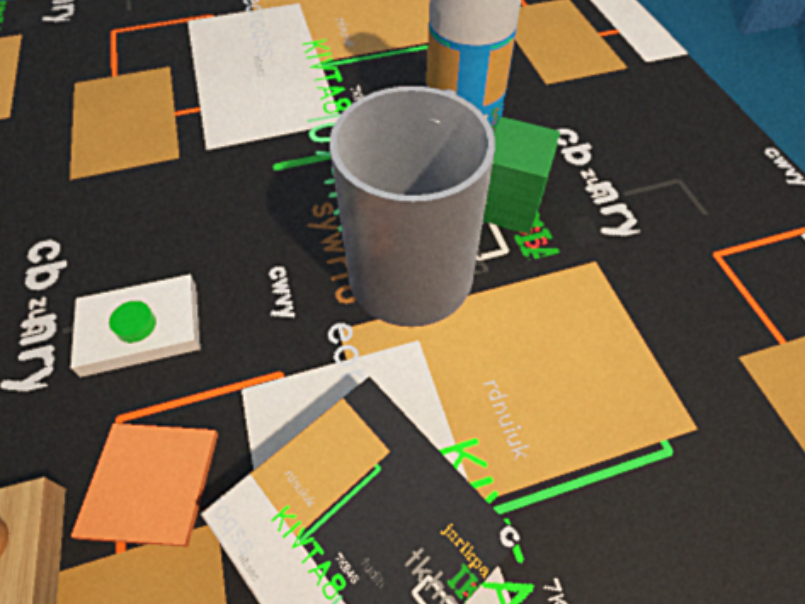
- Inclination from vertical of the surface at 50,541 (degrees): 0
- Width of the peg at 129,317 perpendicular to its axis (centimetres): 2
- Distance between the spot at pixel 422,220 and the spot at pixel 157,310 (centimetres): 16
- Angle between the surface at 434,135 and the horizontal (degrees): 90
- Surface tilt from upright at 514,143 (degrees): 90
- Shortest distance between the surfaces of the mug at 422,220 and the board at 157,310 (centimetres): 9
